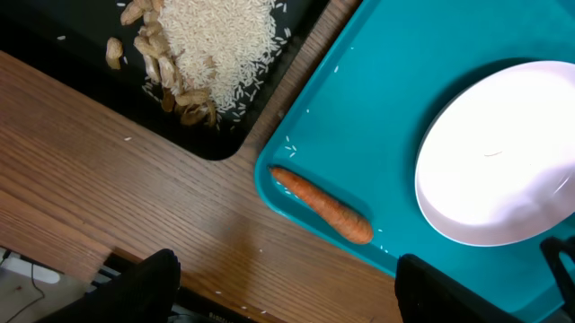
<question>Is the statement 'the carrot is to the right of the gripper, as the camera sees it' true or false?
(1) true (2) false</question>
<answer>1</answer>
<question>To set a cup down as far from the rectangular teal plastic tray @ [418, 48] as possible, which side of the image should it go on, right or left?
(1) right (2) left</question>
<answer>2</answer>
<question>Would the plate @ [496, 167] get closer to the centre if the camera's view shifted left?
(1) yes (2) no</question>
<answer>2</answer>
